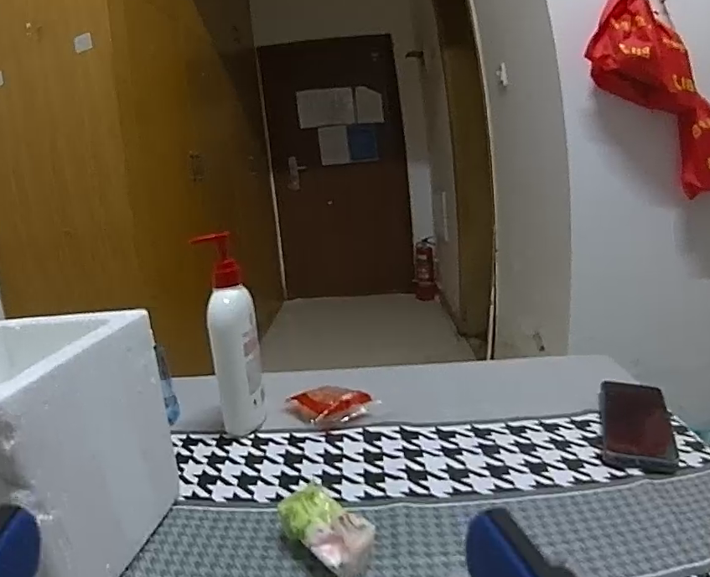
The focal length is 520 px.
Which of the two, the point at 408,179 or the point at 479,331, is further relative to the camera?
the point at 408,179

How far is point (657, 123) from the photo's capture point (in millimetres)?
1261

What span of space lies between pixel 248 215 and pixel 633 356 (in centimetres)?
232.2

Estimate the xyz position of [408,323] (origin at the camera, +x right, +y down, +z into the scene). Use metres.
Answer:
(0.356, 0.223, 3.385)

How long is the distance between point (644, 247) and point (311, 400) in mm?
1246

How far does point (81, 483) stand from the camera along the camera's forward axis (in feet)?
0.84

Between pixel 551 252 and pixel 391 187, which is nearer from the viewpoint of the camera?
pixel 551 252

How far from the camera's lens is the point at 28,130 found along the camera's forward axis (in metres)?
1.38

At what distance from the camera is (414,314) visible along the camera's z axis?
3.56 meters

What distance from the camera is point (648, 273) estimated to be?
4.445 feet

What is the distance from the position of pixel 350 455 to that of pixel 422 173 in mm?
3667

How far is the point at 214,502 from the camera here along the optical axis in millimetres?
379

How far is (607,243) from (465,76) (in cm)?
168.1

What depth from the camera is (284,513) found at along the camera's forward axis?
0.32 m

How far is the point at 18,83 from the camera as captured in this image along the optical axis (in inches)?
52.91

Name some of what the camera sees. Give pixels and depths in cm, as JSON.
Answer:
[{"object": "red packet", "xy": [329, 406], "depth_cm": 49.8}, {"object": "black phone", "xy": [637, 435], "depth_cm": 41.9}, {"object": "white foam box", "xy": [25, 454], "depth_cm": 21.2}, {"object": "white pump bottle", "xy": [236, 350], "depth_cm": 47.0}]

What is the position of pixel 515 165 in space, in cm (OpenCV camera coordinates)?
(60.1, -45.7, 179.7)

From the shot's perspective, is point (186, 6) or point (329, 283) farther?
point (329, 283)
